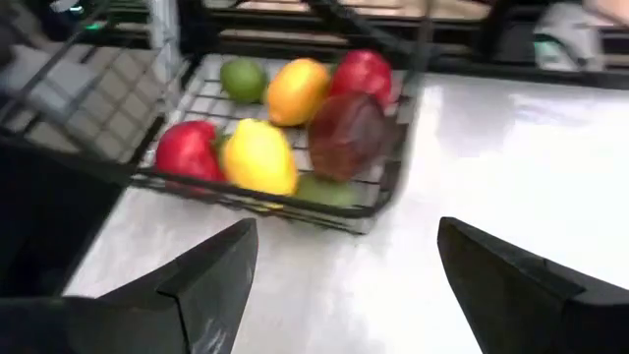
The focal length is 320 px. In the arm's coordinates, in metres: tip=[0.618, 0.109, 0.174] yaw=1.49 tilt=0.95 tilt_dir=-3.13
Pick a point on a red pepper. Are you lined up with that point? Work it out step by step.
Red pepper: pixel (187, 158)
Where the gripper would land if lowered vertically: (358, 319)
Error right in the picture ~ -0.121 m
Error up in the picture ~ 0.104 m
Picture right, in the arm's axes = (cos(yaw), sin(yaw)) = (cos(1.49), sin(1.49)) = (0.081, 0.997)
Picture up, in the arm's axes = (-sin(yaw), cos(yaw)) = (-0.997, 0.081)
Move = error right * picture right + error up * picture up = -0.121 * (0.081, 0.997) + 0.104 * (-0.997, 0.081) = (-0.113, -0.112) m
Goal = tip + move = (0.618, 0.109) + (-0.113, -0.112) = (0.505, -0.003) m
Distance to move = sqrt((-0.113)**2 + (-0.112)**2) = 0.159 m
Lined up (within 0.02 m)? 0.159 >= 0.02, so no
